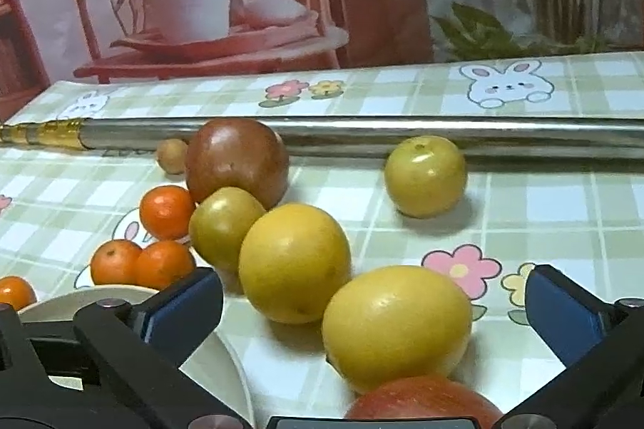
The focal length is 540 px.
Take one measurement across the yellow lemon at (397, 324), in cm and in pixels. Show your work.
Real size ≈ 5.9 cm
Opposite edges: (323, 340), (470, 310)
Apparent size = √((470 − 323)² + (340 − 310)²) = 150 px
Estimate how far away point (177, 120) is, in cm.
40.8
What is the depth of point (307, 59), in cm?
72.1
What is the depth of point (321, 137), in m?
0.36
